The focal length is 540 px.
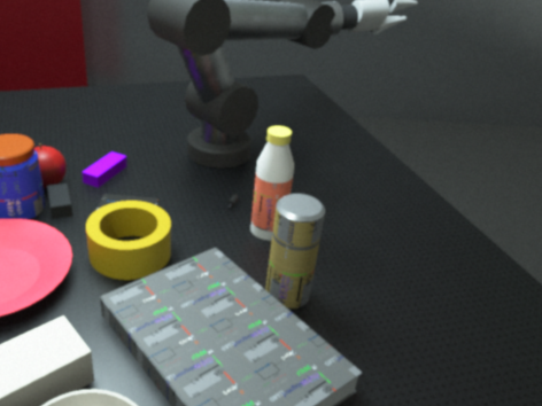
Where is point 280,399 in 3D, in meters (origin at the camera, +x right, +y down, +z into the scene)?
(0.008, 0.183, 0.508)

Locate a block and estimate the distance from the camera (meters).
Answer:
(105,169), 0.841 meters

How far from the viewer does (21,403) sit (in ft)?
1.544

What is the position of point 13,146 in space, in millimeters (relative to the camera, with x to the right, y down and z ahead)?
(-353, -78, 699)

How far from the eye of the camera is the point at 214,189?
2.827 ft

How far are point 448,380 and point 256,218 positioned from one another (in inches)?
12.04

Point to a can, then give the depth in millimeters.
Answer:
[294, 249], 600 millimeters

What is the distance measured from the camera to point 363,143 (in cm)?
105.3

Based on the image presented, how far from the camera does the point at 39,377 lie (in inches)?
18.63

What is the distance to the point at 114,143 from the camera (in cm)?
96.1

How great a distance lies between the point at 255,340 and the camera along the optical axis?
0.566m

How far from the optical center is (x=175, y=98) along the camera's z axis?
1.166 metres

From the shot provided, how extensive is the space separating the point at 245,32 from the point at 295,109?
1.034 ft

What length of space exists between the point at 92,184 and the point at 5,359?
15.47 inches

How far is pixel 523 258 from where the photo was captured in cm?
232.1
